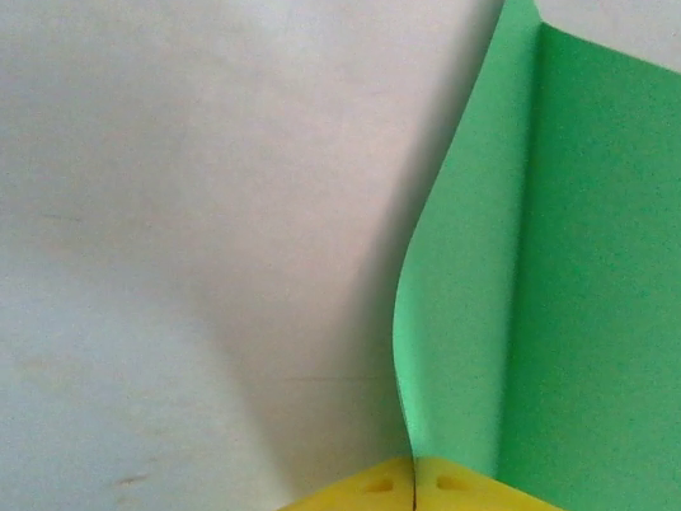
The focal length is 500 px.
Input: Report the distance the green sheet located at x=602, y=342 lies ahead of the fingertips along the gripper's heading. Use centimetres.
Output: ~2.3 cm
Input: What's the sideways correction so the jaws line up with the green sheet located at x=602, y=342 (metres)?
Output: right 0.040 m
